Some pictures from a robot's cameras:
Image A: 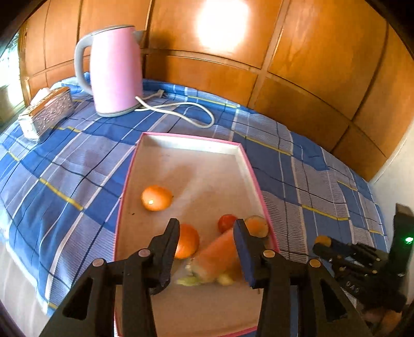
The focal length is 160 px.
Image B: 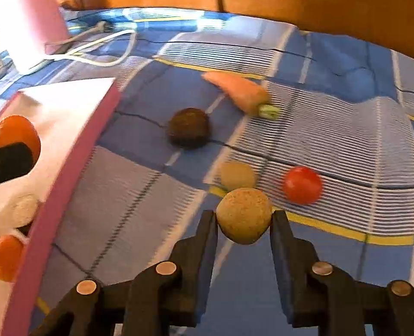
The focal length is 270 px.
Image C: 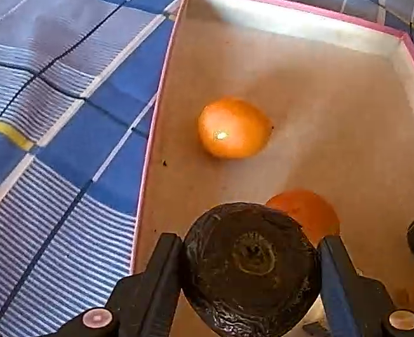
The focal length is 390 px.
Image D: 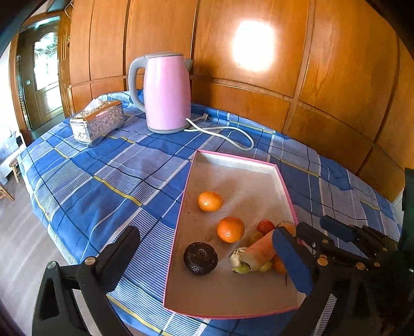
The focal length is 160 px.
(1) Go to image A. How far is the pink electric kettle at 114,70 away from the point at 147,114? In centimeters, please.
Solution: The direct distance between the pink electric kettle at 114,70 and the point at 147,114 works out to 14.8 cm.
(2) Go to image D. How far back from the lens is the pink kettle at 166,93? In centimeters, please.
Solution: From the lens, the pink kettle at 166,93 is about 37.3 cm away.
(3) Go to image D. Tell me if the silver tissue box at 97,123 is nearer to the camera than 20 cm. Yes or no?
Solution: No
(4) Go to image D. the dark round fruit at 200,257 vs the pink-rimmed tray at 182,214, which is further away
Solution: When the dark round fruit at 200,257 and the pink-rimmed tray at 182,214 are compared by camera distance, the farther is the pink-rimmed tray.
